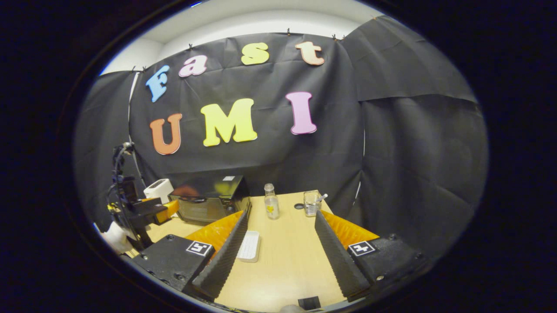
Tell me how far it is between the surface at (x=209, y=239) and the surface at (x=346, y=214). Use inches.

48.1 inches

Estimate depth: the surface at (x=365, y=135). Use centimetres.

79.3 centimetres

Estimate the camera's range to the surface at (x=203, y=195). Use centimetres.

49.0 centimetres

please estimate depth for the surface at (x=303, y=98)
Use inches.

30.6 inches

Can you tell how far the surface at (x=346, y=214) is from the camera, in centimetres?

102.0 centimetres

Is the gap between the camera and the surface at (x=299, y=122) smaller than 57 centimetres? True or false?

False

